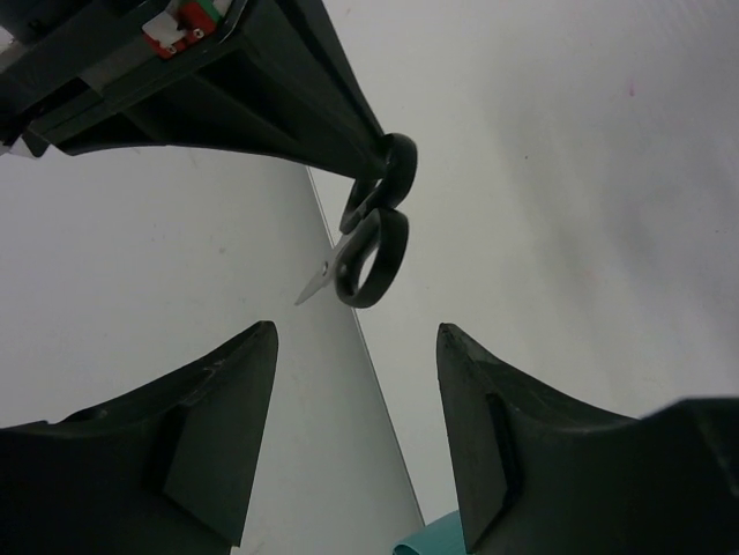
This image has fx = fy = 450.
How much left-right adjustment before the fingers are lined up with the scissors?
Right: 0.6 centimeters
How far into the scene is the scissors, counting from the camera?
Roughly 15.2 centimeters
